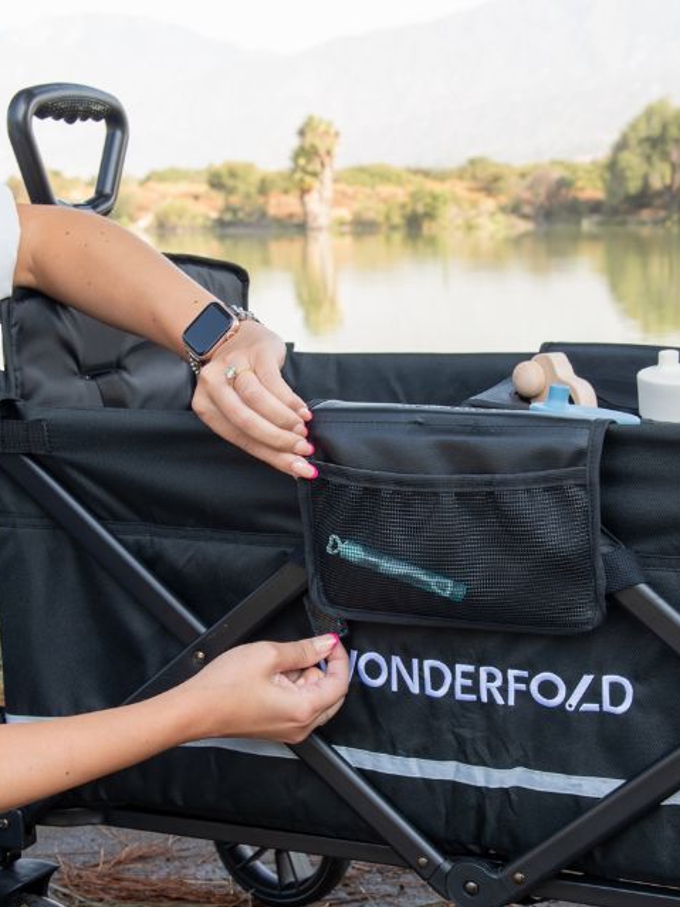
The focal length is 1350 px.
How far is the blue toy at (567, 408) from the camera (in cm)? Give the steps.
Endpoints: (530, 403), (640, 419)
Actual span ≈ 10.7 cm
Apparent span = √((640 - 530)² + (419 - 403)²) = 111 px
Distance from the camera = focal length · actual span / apparent span = 1350 · 10.7 / 111 = 130.1 cm
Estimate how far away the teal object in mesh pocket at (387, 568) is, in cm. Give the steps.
Endpoints: (327, 543), (466, 595)
Actual span ≈ 12.3 cm
Apparent span = √((466 - 327)² + (595 - 543)²) = 148 px
Distance from the camera = focal length · actual span / apparent span = 1350 · 12.3 / 148 = 112.2 cm
